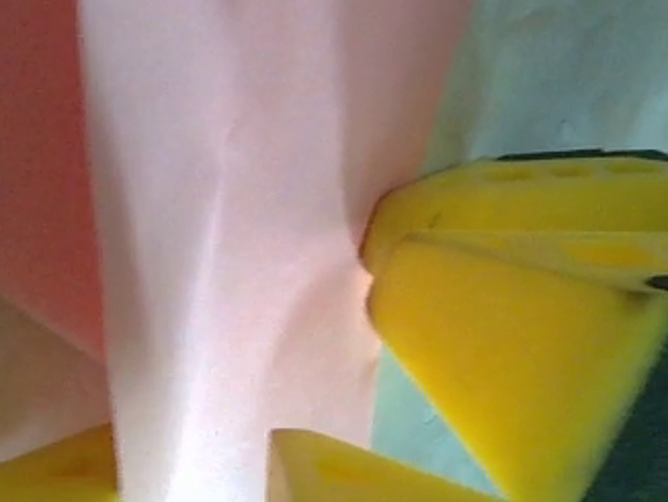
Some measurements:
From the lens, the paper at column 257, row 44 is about 10 centimetres away.
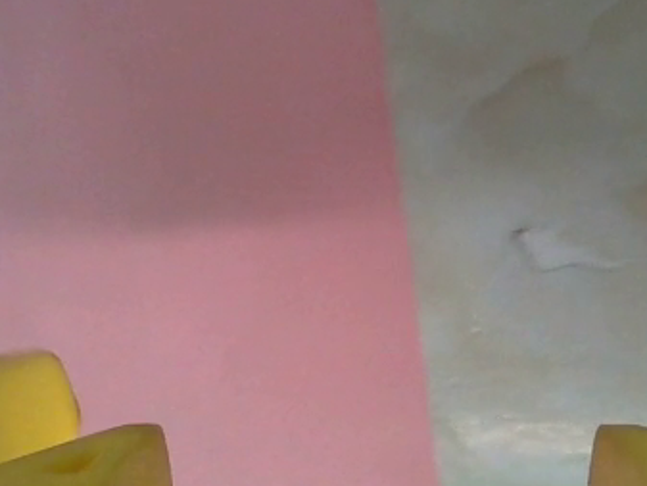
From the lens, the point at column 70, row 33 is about 18 centimetres away.
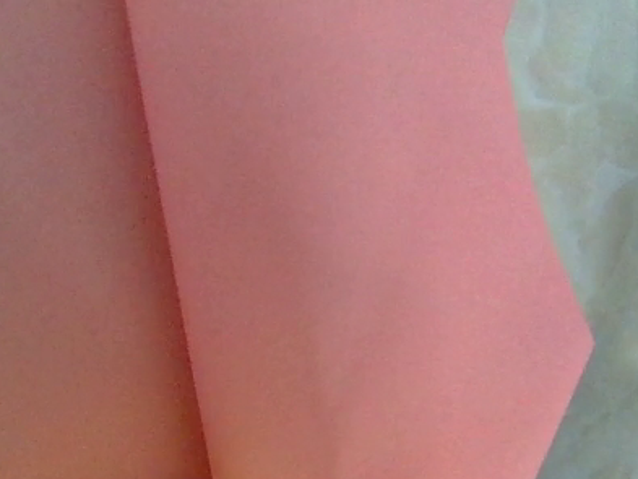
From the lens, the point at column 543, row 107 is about 12 centimetres away.
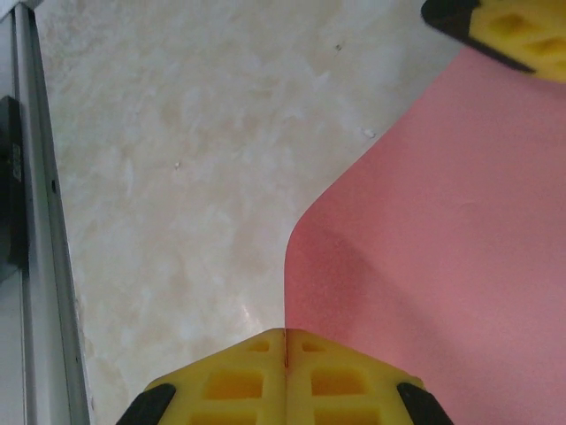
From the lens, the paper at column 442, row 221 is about 12 centimetres away.
